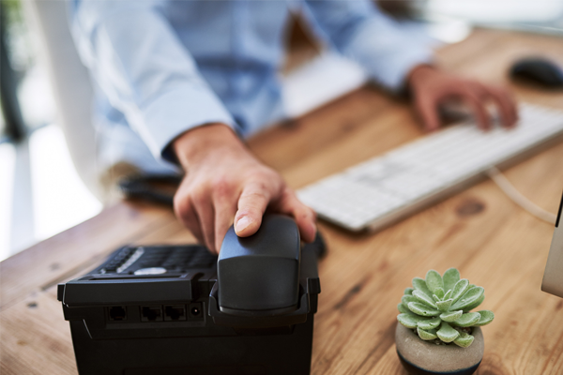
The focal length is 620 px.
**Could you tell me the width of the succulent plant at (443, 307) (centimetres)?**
6.5 cm

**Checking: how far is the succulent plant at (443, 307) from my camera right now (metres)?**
0.423 m

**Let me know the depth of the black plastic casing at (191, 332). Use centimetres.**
44.4 cm

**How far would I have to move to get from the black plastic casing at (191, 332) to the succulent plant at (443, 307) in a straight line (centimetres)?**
17.7 cm

